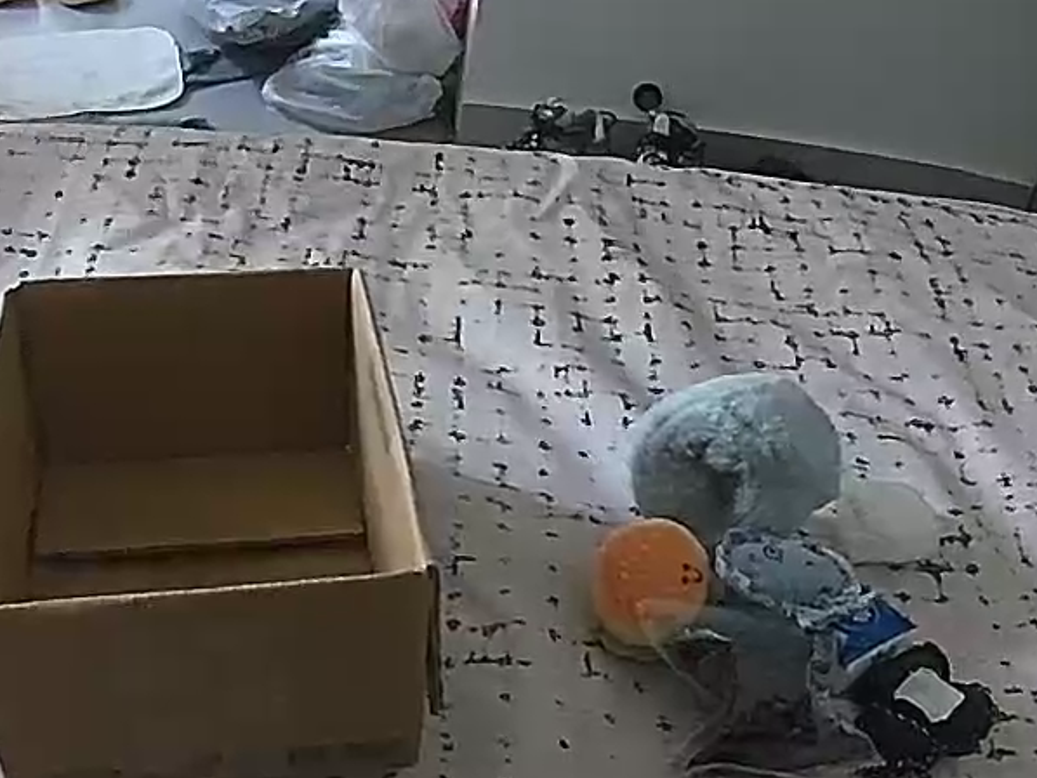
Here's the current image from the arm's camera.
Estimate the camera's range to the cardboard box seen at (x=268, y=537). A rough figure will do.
525 millimeters

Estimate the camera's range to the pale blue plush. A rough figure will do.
510 millimeters

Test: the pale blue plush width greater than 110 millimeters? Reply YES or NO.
NO

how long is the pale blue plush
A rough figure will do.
90 millimeters

